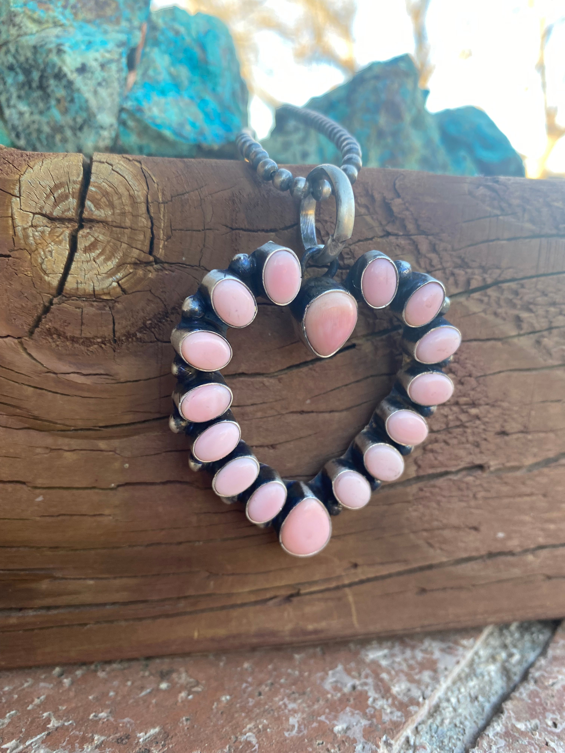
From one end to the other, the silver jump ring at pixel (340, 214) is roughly 1.6cm.
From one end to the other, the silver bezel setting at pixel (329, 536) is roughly 1.2cm.
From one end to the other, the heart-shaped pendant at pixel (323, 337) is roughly 7.1cm.
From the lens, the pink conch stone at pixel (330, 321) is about 8.1cm away.
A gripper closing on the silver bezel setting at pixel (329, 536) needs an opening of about 0.8cm.
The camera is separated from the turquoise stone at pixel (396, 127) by 14.3cm.
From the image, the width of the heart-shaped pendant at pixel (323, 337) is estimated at 4.6cm.
